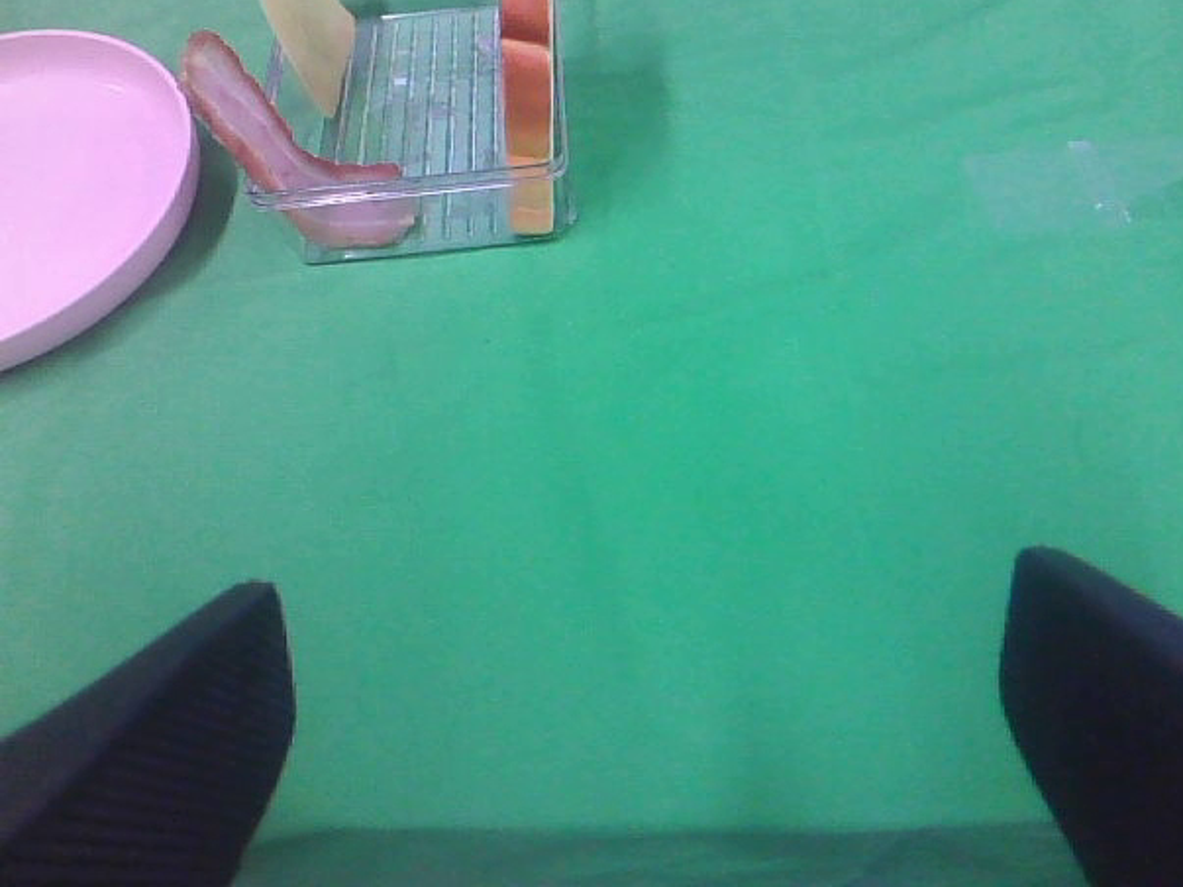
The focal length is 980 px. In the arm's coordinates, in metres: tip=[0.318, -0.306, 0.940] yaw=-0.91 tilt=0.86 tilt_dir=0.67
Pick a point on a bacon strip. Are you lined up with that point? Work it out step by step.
Bacon strip: at (220, 91)
Where the gripper would land if lowered straight down: (620, 801)
Gap right in the picture ≈ -0.154 m
Gap up in the picture ≈ 0.253 m
Picture right, in the arm's axes = (cos(yaw), sin(yaw)) = (cos(-0.91), sin(-0.91)) = (0.614, -0.790)
Picture up, in the arm's axes = (-sin(yaw), cos(yaw)) = (0.790, 0.614)
Move = gap right × picture right + gap up × picture up = -0.154 × (0.614, -0.790) + 0.253 × (0.790, 0.614) = (0.105, 0.277) m
Goal = tip + move = (0.318, -0.306) + (0.105, 0.277) = (0.423, -0.029) m
Length of the move = √(0.105² + 0.277²) = 0.296 m
Lined up (within 0.02 m)? 0.296 ≥ 0.02, so no
